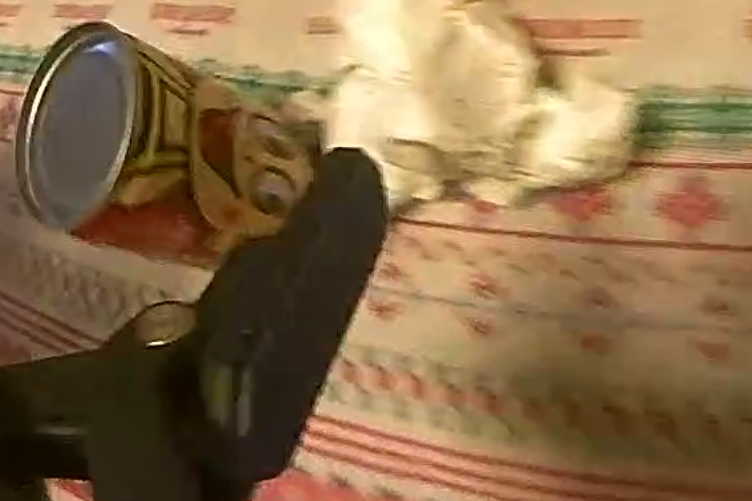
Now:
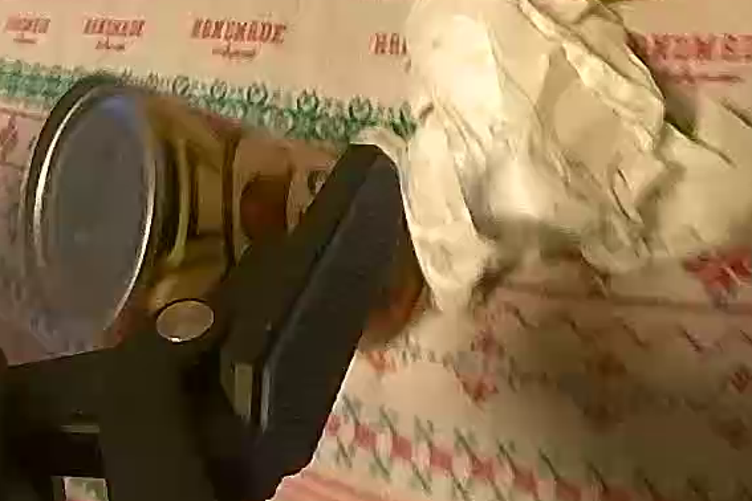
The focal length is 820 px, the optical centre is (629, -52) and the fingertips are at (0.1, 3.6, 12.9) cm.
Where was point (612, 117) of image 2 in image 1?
[489, 71]
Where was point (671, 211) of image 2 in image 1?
[534, 151]
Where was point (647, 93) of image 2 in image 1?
[523, 58]
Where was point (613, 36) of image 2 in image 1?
[499, 15]
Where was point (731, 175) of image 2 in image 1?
[585, 123]
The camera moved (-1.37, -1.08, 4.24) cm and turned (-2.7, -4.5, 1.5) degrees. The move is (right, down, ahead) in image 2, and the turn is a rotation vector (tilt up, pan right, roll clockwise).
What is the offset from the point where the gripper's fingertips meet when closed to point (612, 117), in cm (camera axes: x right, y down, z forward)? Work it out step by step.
Same point in image 1: (489, 71)
Lens distortion: small
With the camera's turn undone = (489, 71) rotated by (2.7, 4.5, -1.5) degrees = (558, 33)
Disparity in y = 33 - 117 = -84 px
Pixels from centre = 33 - (-52) = 85 px
Depth = (focal length * move down - pixels from centre * move ahead) / disparity = (820 * (-1.08) - 85 * 4.24) / (-84) = (-885.6 - 360.4) / (-84) = -1246 / (-84) = 14.8 cm
Right of the camera = (x - centre x) * depth / focal length = (612 - 629) * 14.8 / 820 = -0.3 cm
Down from the camera = (y - centre y) * depth / focal length = (117 - (-52)) * 14.8 / 820 = 3.1 cm
From the fingertips = (right, down, depth) - fingertips = (-0.3, 3.1, 14.8) - (0.1, 3.6, 12.9) = (-0.4, -0.5, 1.9) cm
Is that point where the fingertips would close? no
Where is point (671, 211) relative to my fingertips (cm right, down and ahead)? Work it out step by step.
Same point in image 1: (534, 151)
Lens distortion: small
With the camera's turn undone = (534, 151) rotated by (2.7, 4.5, -1.5) degrees = (604, 111)
Disparity in y = 111 - 211 = -100 px
Pixels from centre = 111 - (-52) = 163 px
Depth = (focal length * move down - pixels from centre * move ahead) / disparity = (820 * (-1.08) - 163 * 4.24) / (-100) = (-885.6 - 691.12) / (-100) = -1576.72 / (-100) = 15.8 cm
Right of the camera ≈ 0.9 cm
Down from the camera ≈ 5.3 cm
From the fingertips = (right, down, depth) - fingertips = (0.9, 5.3, 15.8) - (0.1, 3.6, 12.9) = (0.8, 1.7, 2.9) cm
Is that point where the fingertips would close? no
